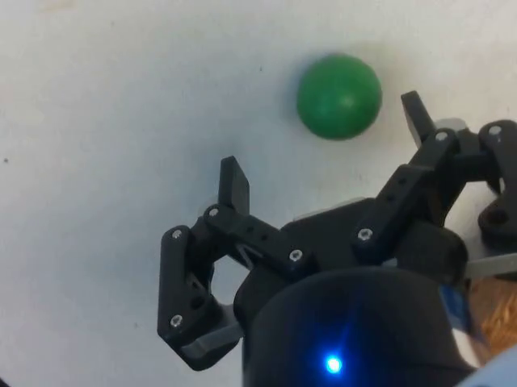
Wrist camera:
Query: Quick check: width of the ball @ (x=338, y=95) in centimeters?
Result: About 4.2 centimeters across.
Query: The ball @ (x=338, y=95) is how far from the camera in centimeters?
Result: Somewhere near 23.6 centimeters.
